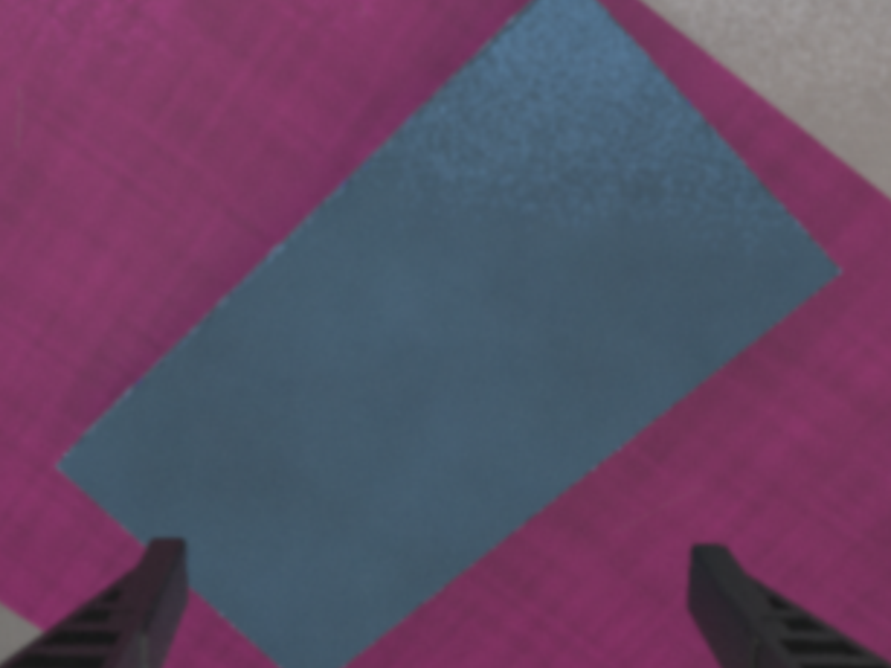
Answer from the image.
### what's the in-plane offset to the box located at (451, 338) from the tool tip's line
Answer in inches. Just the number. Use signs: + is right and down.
0.3, -0.8

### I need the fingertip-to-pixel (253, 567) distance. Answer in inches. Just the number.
4.8

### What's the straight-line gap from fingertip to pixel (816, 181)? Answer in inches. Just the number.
6.4

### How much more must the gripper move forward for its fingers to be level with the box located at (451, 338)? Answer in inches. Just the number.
3.4

